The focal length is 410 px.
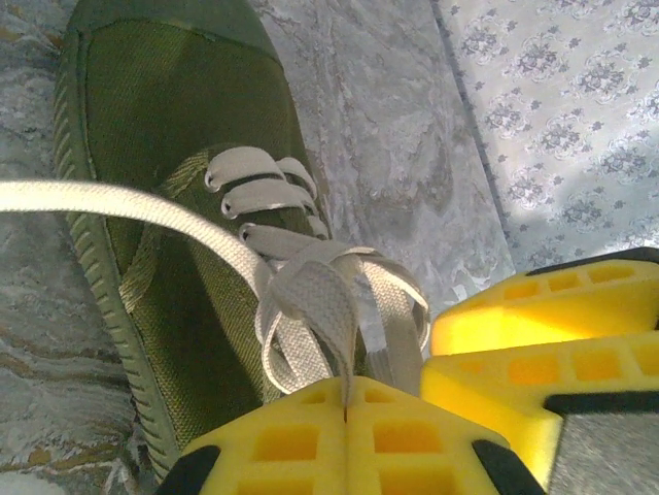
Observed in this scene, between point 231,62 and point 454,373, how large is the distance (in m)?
0.135

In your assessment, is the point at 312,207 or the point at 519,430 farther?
the point at 312,207

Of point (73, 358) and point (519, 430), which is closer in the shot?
point (519, 430)

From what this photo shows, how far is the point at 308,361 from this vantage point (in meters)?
0.104

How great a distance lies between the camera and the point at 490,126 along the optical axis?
625mm

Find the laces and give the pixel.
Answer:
[309, 308]

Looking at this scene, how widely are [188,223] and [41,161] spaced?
7.3 centimetres

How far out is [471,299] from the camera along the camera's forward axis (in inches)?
5.10

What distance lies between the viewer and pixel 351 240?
0.876ft

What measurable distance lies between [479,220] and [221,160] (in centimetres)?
43.9

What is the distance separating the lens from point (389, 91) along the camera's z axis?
368 mm

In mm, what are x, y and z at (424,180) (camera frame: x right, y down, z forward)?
(87, -64, 388)

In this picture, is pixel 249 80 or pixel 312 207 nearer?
pixel 312 207

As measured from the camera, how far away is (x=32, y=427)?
115 millimetres

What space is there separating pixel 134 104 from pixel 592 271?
0.491 feet

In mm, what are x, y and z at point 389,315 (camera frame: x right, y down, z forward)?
(17, 21, 125)

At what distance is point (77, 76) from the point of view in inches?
4.57

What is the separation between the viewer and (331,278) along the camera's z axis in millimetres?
95
